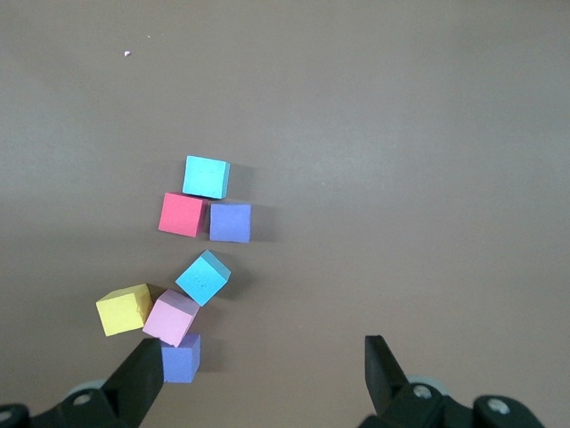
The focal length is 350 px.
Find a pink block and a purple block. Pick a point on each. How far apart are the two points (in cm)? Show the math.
Pink block: pixel (173, 314), depth ≈ 55.0 cm
Purple block: pixel (181, 361), depth ≈ 56.1 cm
Difference across the image ≈ 8.1 cm
Depth difference = 56.1 - 55.0 = 1.1 cm
Total distance = √(difference across the image² + depth difference²) = √(8.1² + 1.1²) = 8.2 cm
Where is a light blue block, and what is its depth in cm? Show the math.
Location: (207, 176)
Edges: (203, 196), (209, 159)
Size in the image = √((209 - 203)² + (196 - 159)²) = 37 px
Physical size ≈ 5.8 cm
Depth = focal length × physical size / size in the image = 350 × 5.8 / 37 = 54.9 cm
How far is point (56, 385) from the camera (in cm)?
61.4
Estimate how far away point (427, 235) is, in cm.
60.9
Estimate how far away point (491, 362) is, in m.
0.632
